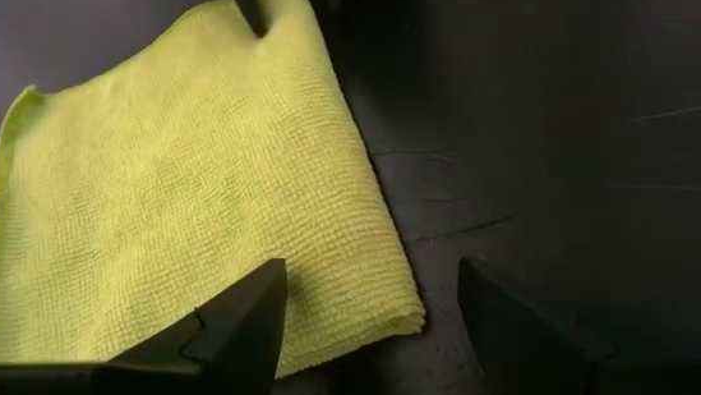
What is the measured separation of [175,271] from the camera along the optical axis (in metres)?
0.132

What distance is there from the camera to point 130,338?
0.128 m

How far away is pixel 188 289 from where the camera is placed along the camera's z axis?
0.129 metres

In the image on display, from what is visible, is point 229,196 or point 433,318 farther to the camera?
point 229,196

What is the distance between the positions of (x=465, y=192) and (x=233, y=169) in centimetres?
7.6

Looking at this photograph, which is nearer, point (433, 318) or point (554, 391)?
point (554, 391)

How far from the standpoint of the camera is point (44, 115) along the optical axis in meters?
0.190

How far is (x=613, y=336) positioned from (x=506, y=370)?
2.4cm

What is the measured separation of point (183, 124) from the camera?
15.7 cm

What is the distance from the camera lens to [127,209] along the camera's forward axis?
15.1 cm

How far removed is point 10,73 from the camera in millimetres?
234

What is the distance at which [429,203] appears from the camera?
0.126 metres

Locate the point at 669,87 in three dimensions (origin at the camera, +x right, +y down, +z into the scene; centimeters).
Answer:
(8.9, -3.1, 11.7)

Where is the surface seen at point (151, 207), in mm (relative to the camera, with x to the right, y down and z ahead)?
(-72, 4, 147)

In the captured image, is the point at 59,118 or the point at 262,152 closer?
the point at 262,152

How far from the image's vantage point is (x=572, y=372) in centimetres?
6.4

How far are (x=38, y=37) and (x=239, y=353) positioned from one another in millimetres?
268

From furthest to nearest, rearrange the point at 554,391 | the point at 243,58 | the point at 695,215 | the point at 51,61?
the point at 51,61 > the point at 243,58 > the point at 695,215 > the point at 554,391

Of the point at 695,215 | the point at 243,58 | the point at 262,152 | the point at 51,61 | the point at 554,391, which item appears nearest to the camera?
the point at 554,391

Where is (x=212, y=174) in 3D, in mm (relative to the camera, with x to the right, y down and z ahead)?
(-48, -8, 143)

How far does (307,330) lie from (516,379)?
0.055m

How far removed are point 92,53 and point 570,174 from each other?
0.232m
